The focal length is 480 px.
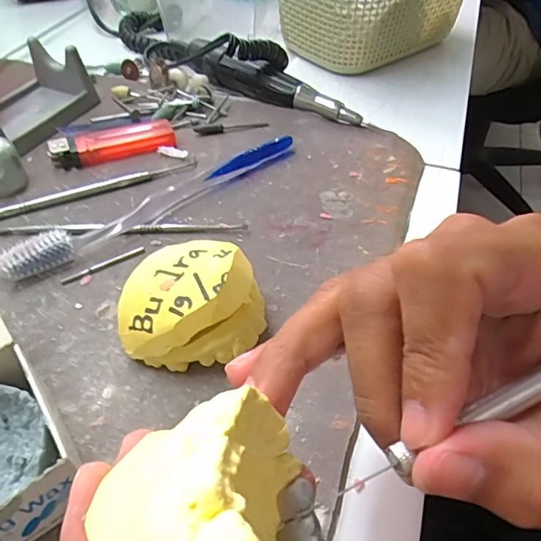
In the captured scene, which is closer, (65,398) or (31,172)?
(65,398)

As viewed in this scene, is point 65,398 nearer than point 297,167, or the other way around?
point 65,398

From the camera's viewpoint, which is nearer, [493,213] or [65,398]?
[65,398]

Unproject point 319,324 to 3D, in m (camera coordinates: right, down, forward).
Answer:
(0.014, 0.015, 0.134)

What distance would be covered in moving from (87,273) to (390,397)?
0.18 m

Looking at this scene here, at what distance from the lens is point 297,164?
12.44 inches

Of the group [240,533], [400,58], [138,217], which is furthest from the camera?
[400,58]

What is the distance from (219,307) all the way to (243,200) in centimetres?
11.0

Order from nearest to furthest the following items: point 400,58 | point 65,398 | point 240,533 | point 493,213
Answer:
point 240,533 < point 65,398 < point 400,58 < point 493,213

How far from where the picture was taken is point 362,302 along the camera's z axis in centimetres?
12.5

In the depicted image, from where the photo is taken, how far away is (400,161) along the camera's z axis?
1.031 feet

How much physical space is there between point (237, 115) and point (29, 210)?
15.9 centimetres

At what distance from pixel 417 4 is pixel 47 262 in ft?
1.11

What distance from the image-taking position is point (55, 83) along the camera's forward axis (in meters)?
0.36

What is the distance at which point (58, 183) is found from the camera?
0.981 feet

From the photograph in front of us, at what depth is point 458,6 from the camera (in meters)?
0.42

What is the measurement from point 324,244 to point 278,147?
0.286 ft

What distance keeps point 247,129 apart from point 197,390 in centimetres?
20.6

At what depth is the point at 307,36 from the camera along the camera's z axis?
0.40m

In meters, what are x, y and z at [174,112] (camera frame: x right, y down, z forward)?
(-0.070, -0.114, 0.349)

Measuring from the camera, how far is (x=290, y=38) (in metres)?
0.42

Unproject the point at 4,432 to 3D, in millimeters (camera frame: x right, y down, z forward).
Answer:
(-97, 59, 175)

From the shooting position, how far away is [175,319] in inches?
7.48
